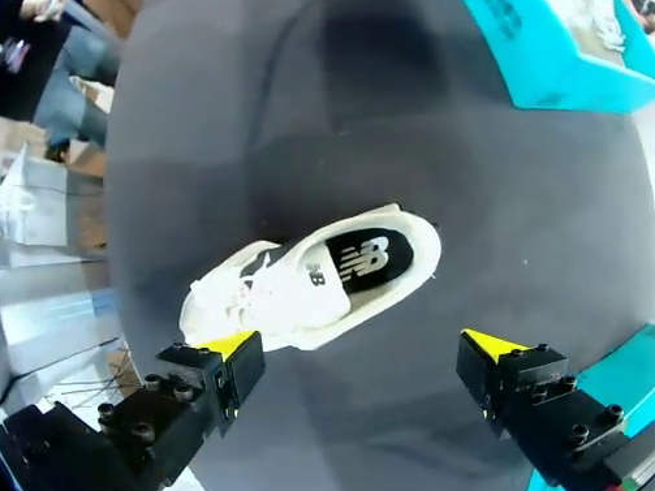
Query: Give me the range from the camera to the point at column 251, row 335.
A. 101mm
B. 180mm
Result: A
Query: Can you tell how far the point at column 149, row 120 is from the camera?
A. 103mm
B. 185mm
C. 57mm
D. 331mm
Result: D
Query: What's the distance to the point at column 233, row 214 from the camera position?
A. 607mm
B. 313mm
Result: B
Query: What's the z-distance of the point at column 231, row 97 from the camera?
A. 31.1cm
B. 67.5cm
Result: A
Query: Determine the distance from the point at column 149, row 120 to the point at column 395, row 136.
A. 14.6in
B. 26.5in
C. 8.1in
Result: A
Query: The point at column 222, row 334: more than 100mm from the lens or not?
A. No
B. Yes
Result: B
